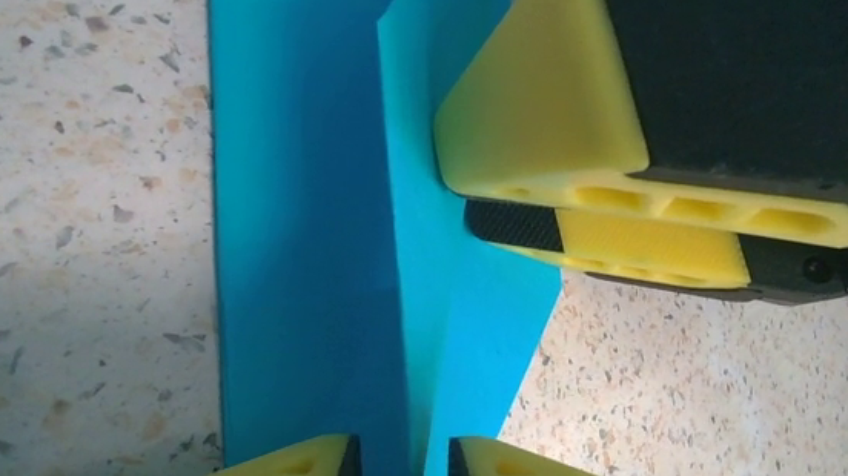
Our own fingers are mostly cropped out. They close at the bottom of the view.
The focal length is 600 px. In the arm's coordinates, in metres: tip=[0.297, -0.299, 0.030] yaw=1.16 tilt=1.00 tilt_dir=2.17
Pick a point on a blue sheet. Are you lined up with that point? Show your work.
Blue sheet: at (363, 303)
Spot straight below the gripper: (335, 461)
Offset right in the picture ≈ 0.004 m
Offset up in the picture ≈ 0.029 m
Picture right, in the arm's axes = (cos(yaw), sin(yaw)) = (cos(1.16), sin(1.16)) = (0.399, 0.917)
Picture up, in the arm's axes = (-sin(yaw), cos(yaw)) = (-0.917, 0.399)
Move = offset right × picture right + offset up × picture up = 0.004 × (0.399, 0.917) + 0.029 × (-0.917, 0.399) = (-0.025, 0.015) m
New position = tip + move = (0.297, -0.299) + (-0.025, 0.015) = (0.272, -0.284) m
Distance to move = √((-0.025)² + 0.015²) = 0.029 m
Lined up (within 0.02 m)? 0.029 ≥ 0.02, so no
